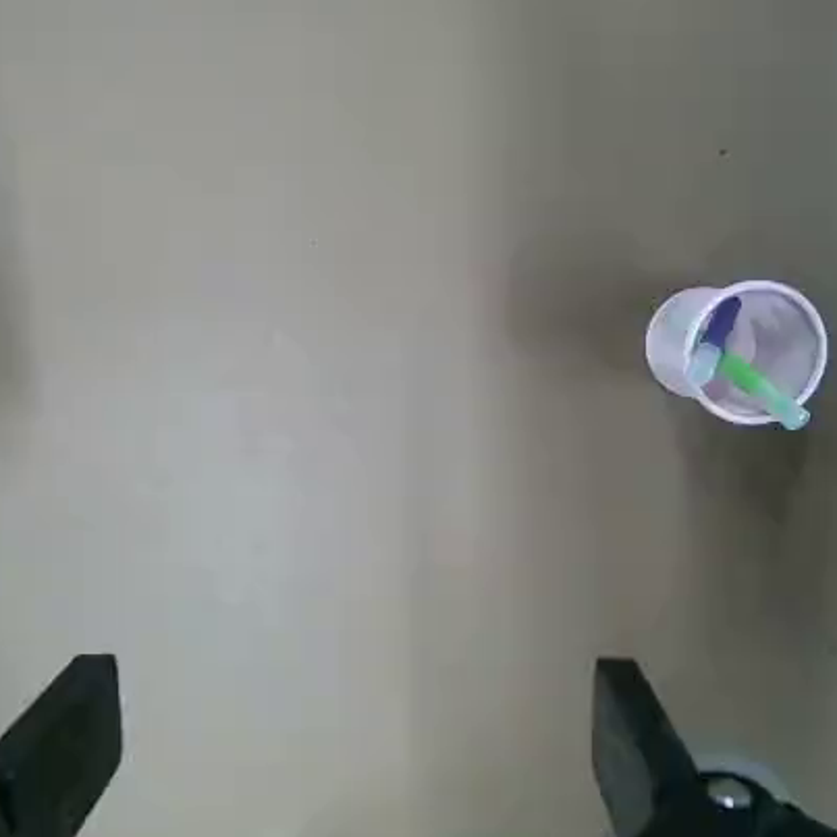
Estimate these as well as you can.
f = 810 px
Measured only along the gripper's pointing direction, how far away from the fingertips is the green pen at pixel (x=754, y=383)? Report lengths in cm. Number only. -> 36
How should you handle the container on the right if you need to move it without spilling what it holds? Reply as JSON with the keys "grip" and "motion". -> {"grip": "gentle, around the outer wall", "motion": "slow and kept upright"}
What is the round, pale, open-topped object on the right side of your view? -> It is a cup.
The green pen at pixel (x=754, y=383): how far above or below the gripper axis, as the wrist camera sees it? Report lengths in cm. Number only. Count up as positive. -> 2
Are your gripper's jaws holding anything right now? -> No, nothing is held between the jaws.
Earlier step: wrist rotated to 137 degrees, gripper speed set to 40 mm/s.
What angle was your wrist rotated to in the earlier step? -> 137 degrees
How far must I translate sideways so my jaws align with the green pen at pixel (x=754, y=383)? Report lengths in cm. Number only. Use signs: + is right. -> 22
